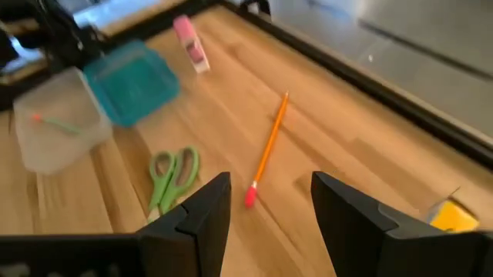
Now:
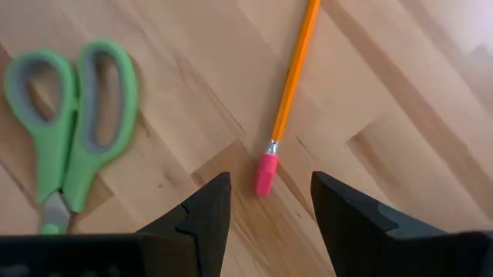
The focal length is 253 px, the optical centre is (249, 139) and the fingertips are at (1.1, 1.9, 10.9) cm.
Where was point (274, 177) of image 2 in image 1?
[255, 198]
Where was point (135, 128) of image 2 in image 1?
[194, 179]
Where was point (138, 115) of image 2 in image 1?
[196, 174]
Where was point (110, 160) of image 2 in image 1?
[181, 192]
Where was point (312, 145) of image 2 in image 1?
[274, 184]
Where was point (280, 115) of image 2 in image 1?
[259, 168]
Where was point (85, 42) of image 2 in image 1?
[181, 147]
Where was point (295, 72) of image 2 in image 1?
[266, 151]
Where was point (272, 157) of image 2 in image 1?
[253, 188]
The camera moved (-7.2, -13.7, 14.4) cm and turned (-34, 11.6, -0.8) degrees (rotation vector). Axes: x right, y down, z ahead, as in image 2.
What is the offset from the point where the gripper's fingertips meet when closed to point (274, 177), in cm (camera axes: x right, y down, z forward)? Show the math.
Same point in image 1: (255, 198)
Lens distortion: small
Without the rotation = (255, 198) rotated by (34, -11.6, 0.8) degrees = (201, 41)
Parallax in y = 41 - 177 = -136 px
Pixels from centre = 41 - 139 = -98 px
Depth = (focal length * move down - pixels from centre * move ahead) / parallax = (253 * (-13.7) - (-98) * 14.4) / (-136) = (-3466.1 - (-1411.2)) / (-136) = -2054.9 / (-136) = 15.1 cm
Right of the camera = (x - centre x) * depth / focal length = (274 - 249) * 15.1 / 253 = 1.5 cm
Down from the camera = (y - centre y) * depth / focal length = (177 - 139) * 15.1 / 253 = 2.3 cm
From the fingertips = (right, down, depth) - fingertips = (1.5, 2.3, 15.1) - (1.1, 1.9, 10.9) = (0.4, 0.4, 4.2) cm
Would the fingertips close on that exact spot? no
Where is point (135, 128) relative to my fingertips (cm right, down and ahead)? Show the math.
Same point in image 1: (194, 179)
Lens distortion: small
Without the rotation = (194, 179) rotated by (34, -11.6, 0.8) degrees = (128, 16)
Parallax in y = 16 - 128 = -112 px
Pixels from centre = 16 - 139 = -123 px
Depth = (focal length * move down - pixels from centre * move ahead) / parallax = (253 * (-13.7) - (-123) * 14.4) / (-112) = (-3466.1 - (-1771.2)) / (-112) = -1694.9 / (-112) = 15.1 cm
Right of the camera = (x - centre x) * depth / focal length = (135 - 249) * 15.1 / 253 = -6.8 cm
Down from the camera = (y - centre y) * depth / focal length = (128 - 139) * 15.1 / 253 = -0.7 cm
From the fingertips = (right, down, depth) - fingertips = (-6.8, -0.7, 15.1) - (1.1, 1.9, 10.9) = (-7.9, -2.6, 4.2) cm
Would the fingertips close on that exact spot? no
